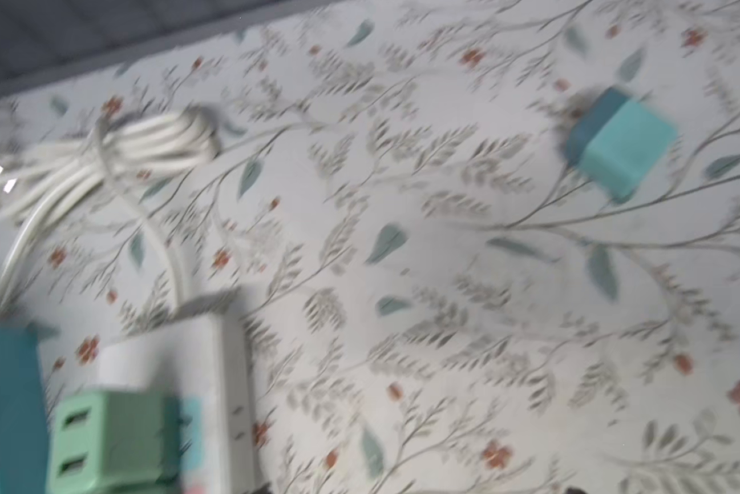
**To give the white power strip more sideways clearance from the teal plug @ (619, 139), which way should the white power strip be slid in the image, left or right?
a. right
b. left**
b

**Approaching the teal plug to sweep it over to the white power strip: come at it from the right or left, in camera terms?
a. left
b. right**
b

